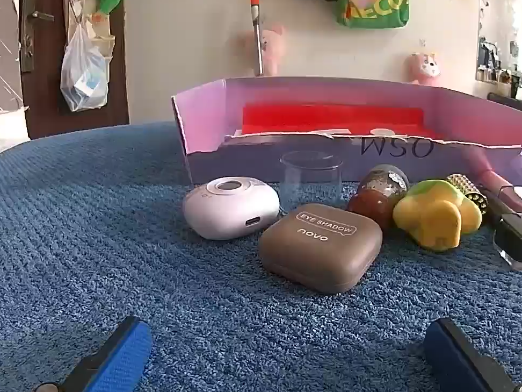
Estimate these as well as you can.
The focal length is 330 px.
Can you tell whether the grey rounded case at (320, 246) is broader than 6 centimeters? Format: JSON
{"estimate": false}
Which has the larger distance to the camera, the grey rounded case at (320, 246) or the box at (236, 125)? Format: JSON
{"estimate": "box"}
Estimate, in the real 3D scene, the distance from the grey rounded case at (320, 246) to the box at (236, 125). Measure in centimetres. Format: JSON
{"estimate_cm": 33.7}
